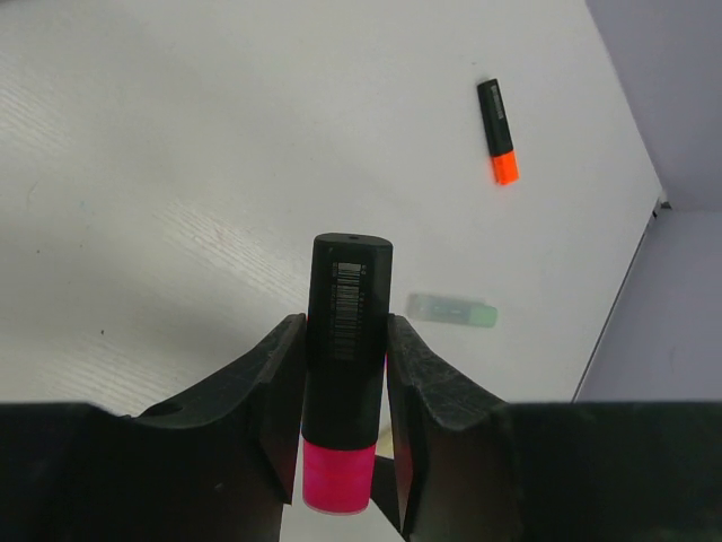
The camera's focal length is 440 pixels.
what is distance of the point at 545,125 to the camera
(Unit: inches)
20 inches.

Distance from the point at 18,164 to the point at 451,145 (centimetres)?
34 centimetres.

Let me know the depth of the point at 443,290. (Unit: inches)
18 inches.

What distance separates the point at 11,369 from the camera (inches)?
10 inches.

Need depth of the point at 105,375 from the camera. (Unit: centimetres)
28 centimetres.

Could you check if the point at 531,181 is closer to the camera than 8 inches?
No.

